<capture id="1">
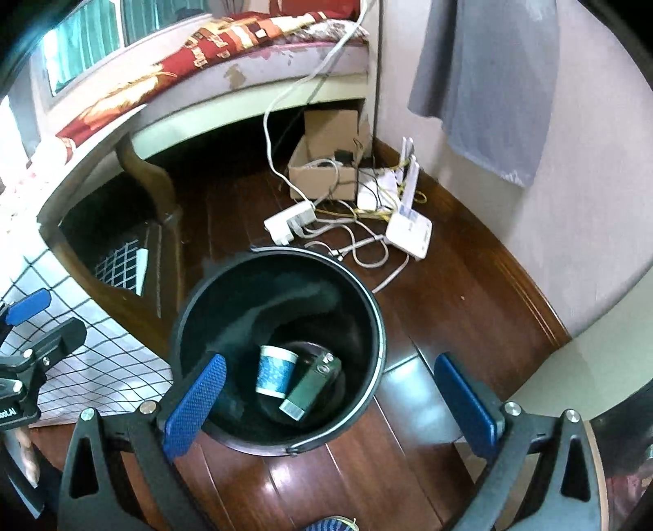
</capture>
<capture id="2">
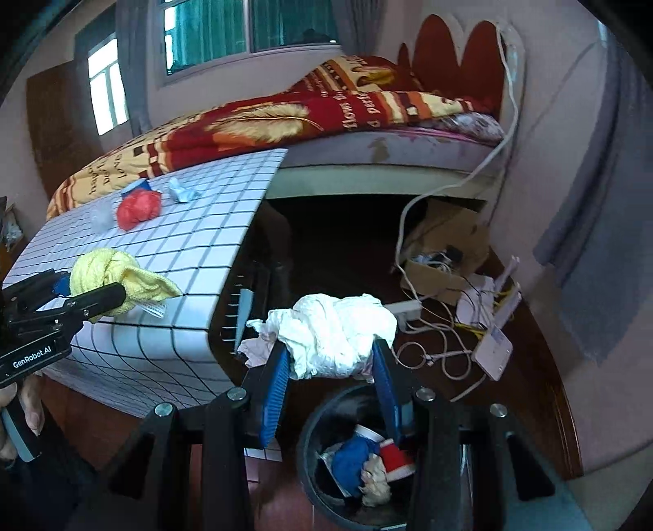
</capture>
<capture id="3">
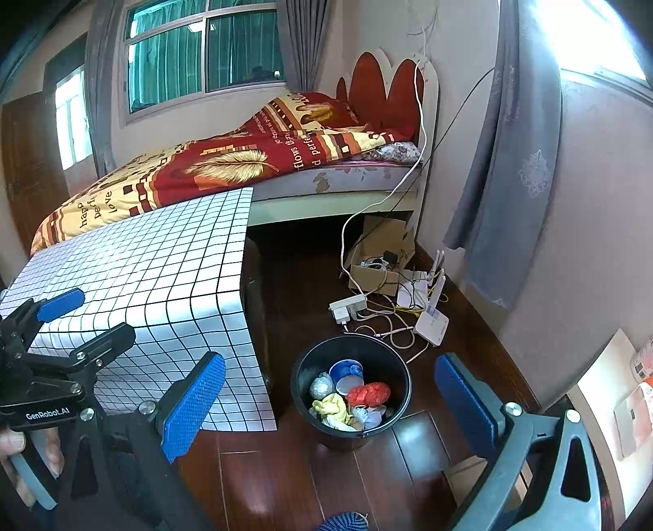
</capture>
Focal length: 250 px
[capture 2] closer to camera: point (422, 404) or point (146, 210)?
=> Point (422, 404).
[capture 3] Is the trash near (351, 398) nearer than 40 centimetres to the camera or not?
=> No.
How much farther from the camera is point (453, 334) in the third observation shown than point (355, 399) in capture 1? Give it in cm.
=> 62.4 centimetres.
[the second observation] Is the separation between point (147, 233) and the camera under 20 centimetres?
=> No.
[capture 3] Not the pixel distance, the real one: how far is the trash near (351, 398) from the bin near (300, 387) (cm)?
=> Approx. 12.7 centimetres.
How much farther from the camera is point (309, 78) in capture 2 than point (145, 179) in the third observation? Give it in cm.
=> 59.2 centimetres.
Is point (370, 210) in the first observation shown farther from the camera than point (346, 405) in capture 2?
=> Yes.
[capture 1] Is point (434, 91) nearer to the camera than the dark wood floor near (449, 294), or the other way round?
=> Point (434, 91).
